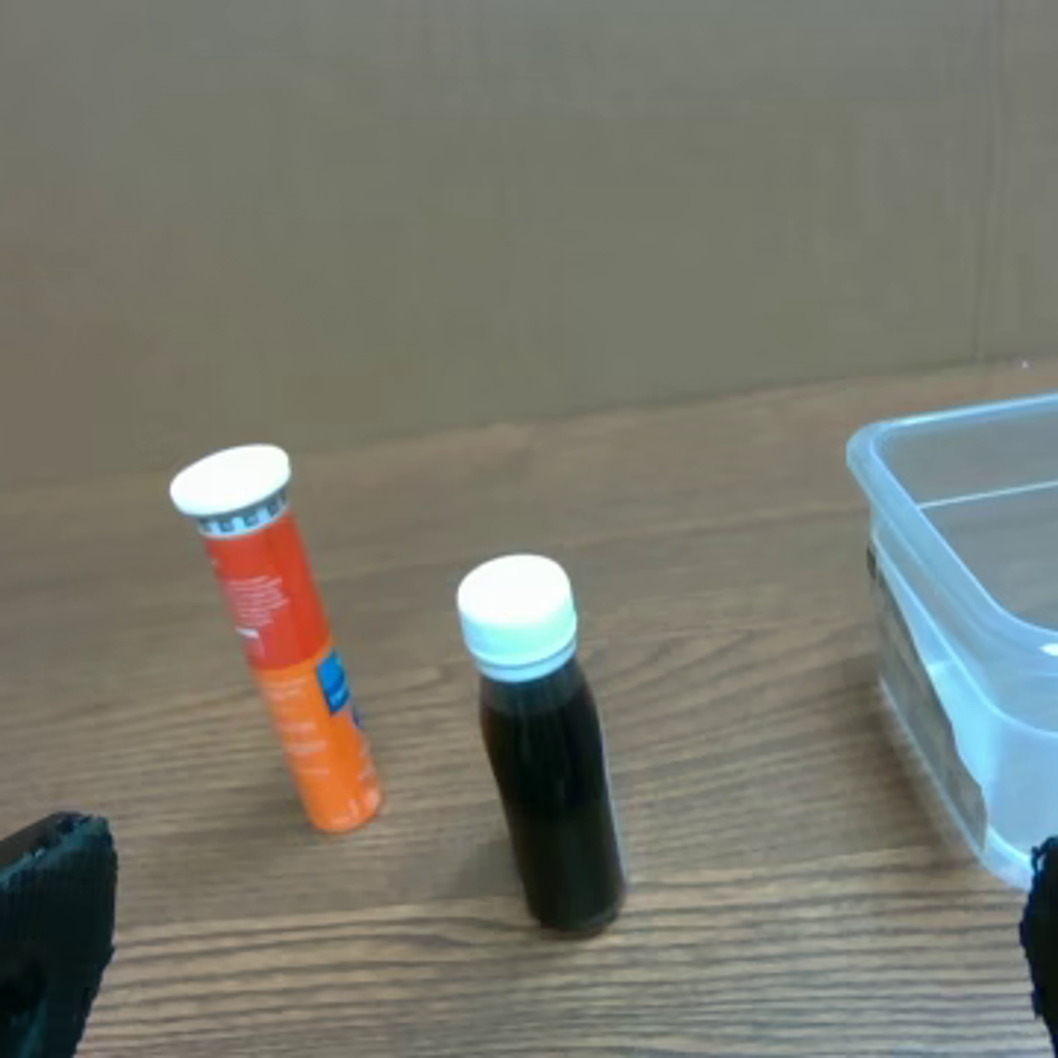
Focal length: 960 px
<question>Width of the white cap at [515, 592] greater than 50 mm?</question>
<answer>No</answer>
